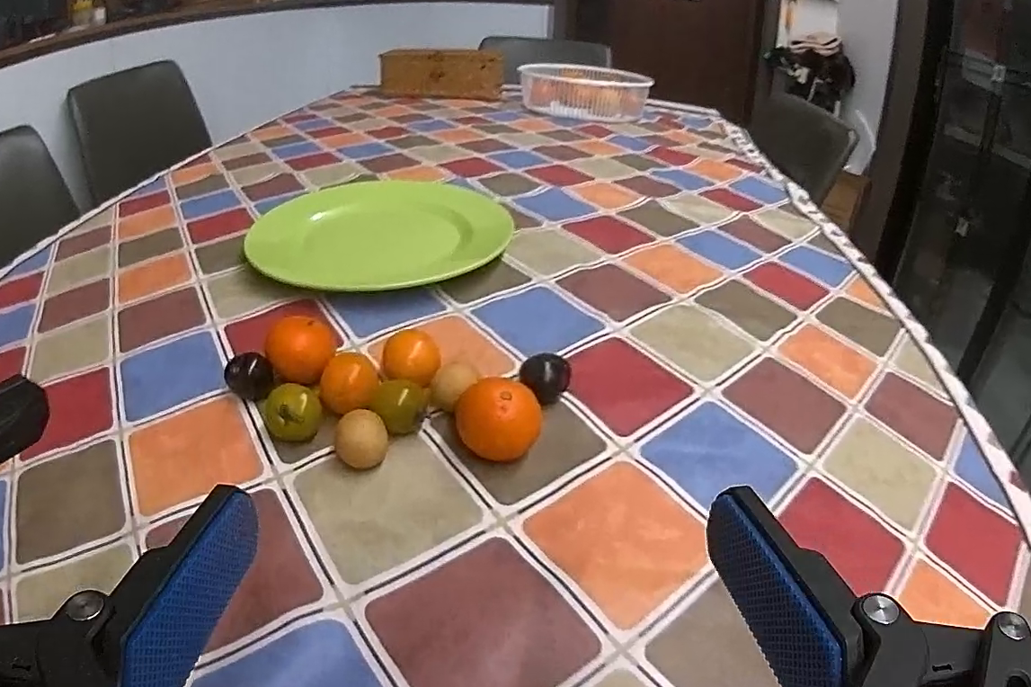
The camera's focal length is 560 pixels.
From this vantage point, how far off is the tan round fruit located at 362,441 (inches)?
9.6 in
I need the width of the tan round fruit located at 362,441. I need it in inches.
1.0 in
i need the depth for the green plate located at 372,235
I need it in inches.
18.3 in
